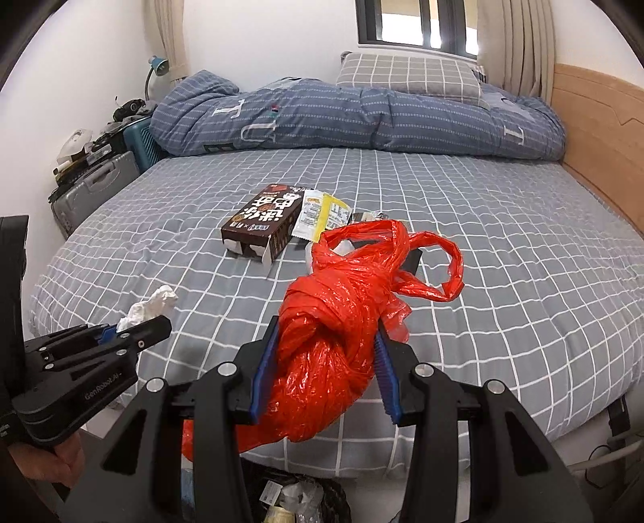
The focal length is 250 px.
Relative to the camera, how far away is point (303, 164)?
0.69m

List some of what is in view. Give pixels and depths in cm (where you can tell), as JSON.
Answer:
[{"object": "tissue", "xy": [150, 308], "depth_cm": 15.2}, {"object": "dark bin", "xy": [298, 499]}, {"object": "grey checked pillow", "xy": [406, 75], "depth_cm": 75.9}, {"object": "knotted red plastic bag", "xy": [333, 333], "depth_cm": 9.7}]

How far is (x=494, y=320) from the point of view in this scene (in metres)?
0.25

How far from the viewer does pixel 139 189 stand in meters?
0.69

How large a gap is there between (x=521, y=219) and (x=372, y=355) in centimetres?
51.8

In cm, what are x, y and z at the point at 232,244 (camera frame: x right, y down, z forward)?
(-14.0, -2.6, 34.6)

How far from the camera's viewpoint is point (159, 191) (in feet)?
2.11

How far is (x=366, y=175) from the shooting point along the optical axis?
0.61 meters

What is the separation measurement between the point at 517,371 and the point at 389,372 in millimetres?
235

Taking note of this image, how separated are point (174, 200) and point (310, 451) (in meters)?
0.65

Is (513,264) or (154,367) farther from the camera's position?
(513,264)

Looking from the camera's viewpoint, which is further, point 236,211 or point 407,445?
point 236,211

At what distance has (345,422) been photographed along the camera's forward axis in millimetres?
180

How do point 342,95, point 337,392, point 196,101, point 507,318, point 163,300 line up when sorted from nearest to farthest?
point 337,392, point 163,300, point 507,318, point 342,95, point 196,101

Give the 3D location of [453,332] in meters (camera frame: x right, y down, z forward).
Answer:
(0.139, 0.078, 0.241)

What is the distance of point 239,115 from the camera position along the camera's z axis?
0.78m

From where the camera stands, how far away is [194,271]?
337 mm

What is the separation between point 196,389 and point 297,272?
0.27 m
